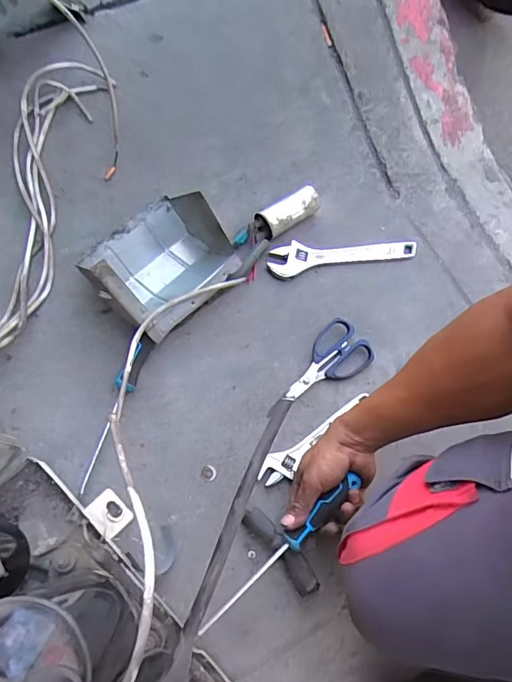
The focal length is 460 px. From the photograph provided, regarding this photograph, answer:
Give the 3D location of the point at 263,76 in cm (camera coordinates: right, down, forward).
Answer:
(1.3, -44.4, 77.8)

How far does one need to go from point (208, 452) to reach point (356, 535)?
0.260 m

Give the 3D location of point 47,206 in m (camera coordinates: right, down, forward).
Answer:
(-0.314, -0.202, 0.700)

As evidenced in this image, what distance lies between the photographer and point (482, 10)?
3.398ft

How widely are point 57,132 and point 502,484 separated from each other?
75.7 cm

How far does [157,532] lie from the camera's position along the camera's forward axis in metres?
0.575

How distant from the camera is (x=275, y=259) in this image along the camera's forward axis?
725 mm

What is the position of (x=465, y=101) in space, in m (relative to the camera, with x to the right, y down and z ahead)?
(0.389, -0.446, 0.864)

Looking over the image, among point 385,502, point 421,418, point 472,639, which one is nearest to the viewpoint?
point 472,639

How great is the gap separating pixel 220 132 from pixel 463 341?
1.825 ft

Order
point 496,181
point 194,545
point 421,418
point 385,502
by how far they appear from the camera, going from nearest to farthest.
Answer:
point 385,502 < point 421,418 < point 194,545 < point 496,181

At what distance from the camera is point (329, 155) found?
2.590 ft

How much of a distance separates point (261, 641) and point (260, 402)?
288 mm

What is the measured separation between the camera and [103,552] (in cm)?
54.9

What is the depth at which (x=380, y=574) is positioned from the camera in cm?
38.3

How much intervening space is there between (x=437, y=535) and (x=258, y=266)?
467 millimetres

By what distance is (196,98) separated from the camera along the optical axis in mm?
779

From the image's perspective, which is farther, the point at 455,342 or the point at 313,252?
the point at 313,252

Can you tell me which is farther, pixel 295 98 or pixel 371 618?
pixel 295 98

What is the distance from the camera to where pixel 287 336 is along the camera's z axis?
69.1 cm

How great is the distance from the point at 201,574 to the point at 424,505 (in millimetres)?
306

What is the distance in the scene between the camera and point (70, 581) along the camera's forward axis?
50.7 cm

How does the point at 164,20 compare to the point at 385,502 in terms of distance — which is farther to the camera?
the point at 164,20
